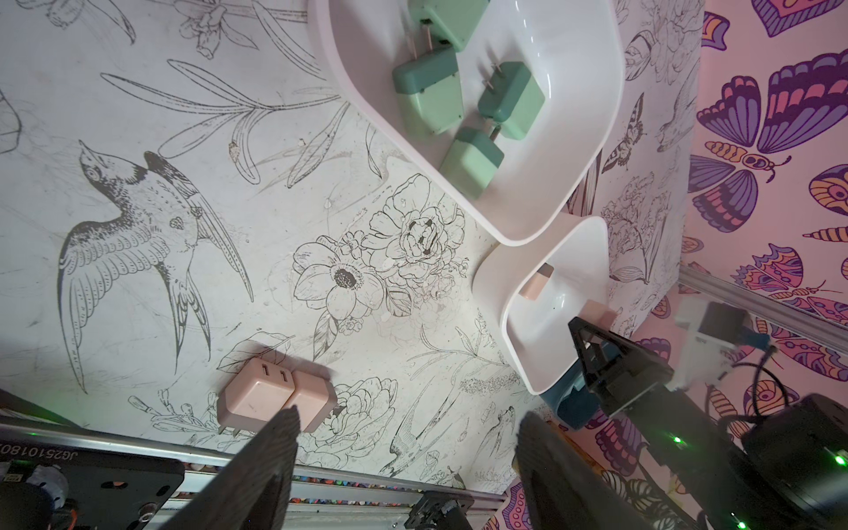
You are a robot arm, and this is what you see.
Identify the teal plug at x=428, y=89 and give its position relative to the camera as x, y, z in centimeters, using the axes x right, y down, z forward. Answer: (1.2, -10.8, 20.2)
